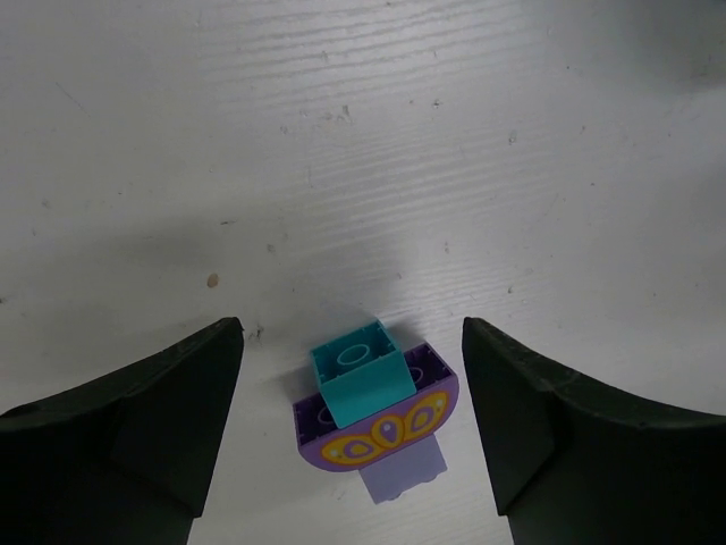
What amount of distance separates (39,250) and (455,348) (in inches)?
6.39

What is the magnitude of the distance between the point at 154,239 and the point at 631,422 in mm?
151

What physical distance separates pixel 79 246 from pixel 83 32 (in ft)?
0.223

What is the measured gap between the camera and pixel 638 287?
0.210 meters

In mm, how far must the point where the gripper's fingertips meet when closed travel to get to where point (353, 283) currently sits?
31

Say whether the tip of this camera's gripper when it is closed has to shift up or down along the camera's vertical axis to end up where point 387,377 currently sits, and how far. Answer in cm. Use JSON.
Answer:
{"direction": "down", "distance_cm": 1.8}

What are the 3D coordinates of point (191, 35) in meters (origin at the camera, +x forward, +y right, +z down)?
(0.143, -0.057, -0.079)

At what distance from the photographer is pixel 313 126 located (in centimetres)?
15.9

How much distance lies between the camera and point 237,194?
0.521ft

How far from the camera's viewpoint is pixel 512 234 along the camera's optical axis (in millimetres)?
187

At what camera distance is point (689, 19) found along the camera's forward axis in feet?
0.590

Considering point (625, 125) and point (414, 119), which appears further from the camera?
point (625, 125)

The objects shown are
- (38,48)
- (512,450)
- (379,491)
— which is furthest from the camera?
(379,491)

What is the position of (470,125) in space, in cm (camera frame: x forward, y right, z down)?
(17.1, 4.0, -5.9)

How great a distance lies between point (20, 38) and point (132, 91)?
1.26 inches

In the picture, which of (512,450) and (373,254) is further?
(373,254)

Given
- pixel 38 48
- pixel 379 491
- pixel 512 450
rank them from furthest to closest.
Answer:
pixel 379 491
pixel 38 48
pixel 512 450

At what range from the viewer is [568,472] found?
0.232 ft

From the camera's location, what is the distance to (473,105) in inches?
6.66

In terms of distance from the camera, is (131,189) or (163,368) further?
(131,189)

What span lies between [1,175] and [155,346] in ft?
0.244

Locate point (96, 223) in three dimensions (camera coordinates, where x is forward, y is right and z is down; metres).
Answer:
(0.151, -0.092, -0.019)

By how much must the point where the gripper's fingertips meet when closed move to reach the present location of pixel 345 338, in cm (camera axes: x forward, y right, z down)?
(3.1, -0.3, 0.8)

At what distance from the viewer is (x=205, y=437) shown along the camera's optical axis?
11.7 centimetres

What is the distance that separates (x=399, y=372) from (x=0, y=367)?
5.57 inches

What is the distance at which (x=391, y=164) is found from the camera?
16.8cm

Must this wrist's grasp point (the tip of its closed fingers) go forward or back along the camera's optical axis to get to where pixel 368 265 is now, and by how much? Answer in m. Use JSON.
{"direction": "forward", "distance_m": 0.027}
